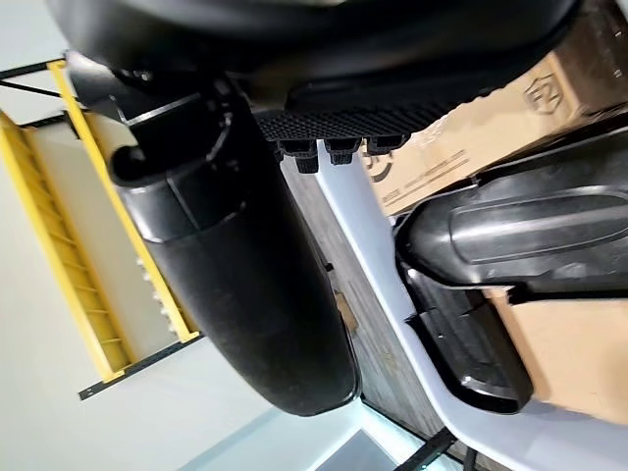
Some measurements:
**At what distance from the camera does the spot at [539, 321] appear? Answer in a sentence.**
The distance from the camera to the spot at [539, 321] is 34.5cm.

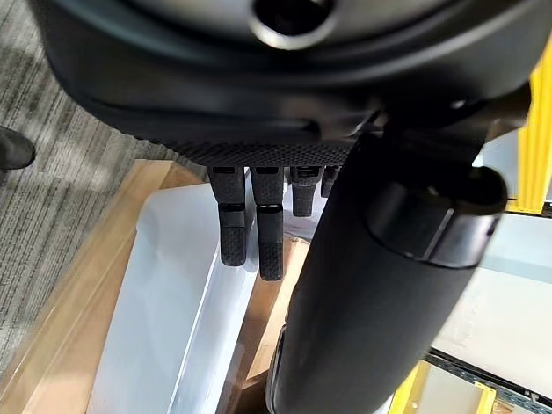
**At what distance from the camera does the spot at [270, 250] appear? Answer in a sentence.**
The distance from the camera to the spot at [270, 250] is 16.0cm.

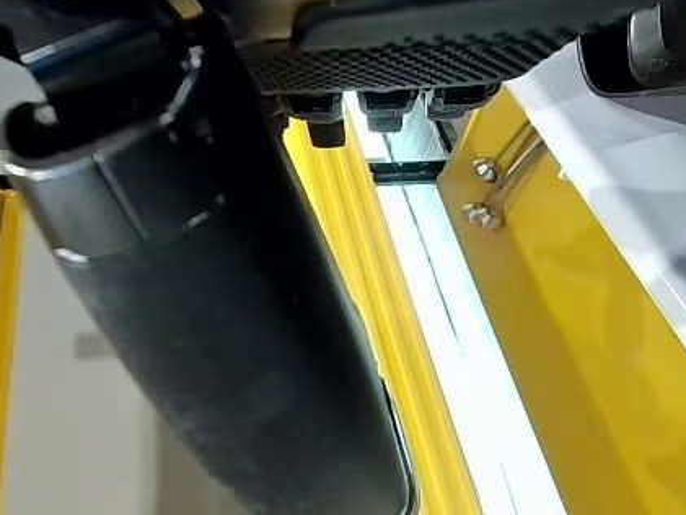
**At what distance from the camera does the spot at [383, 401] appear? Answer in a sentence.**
The distance from the camera to the spot at [383, 401] is 8.0cm.

